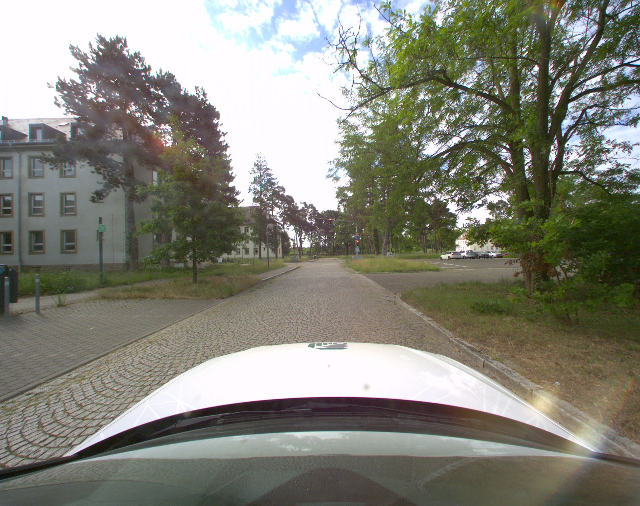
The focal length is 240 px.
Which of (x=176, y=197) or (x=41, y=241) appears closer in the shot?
(x=176, y=197)

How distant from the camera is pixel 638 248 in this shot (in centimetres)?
534

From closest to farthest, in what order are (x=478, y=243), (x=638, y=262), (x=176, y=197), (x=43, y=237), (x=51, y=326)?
(x=478, y=243) → (x=638, y=262) → (x=51, y=326) → (x=176, y=197) → (x=43, y=237)

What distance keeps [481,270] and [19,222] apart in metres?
40.4

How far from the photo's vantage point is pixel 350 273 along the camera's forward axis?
61.6 feet

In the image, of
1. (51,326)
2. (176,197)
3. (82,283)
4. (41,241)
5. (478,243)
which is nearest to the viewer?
(478,243)

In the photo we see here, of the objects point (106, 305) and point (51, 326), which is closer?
point (51, 326)

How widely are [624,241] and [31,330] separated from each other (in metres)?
13.3

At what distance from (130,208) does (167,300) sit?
1504cm

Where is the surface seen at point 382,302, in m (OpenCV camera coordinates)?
(1.85, 1.60, 7.68)

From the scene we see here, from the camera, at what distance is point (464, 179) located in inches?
192

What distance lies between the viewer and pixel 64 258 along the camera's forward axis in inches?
874

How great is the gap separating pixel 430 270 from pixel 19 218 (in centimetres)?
3704

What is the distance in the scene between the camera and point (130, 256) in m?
19.4

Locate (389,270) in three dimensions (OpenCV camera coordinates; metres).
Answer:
(5.11, 1.48, 18.76)

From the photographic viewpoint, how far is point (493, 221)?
16.2 feet

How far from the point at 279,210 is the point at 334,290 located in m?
53.9

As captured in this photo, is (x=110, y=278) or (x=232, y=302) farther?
(x=110, y=278)

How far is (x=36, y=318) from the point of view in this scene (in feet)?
21.0

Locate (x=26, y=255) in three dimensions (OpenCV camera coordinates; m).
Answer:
(-27.73, 0.36, 22.27)

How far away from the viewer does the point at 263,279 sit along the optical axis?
14.2 m

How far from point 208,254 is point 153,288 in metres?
3.11

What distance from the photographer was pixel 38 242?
23.2 meters
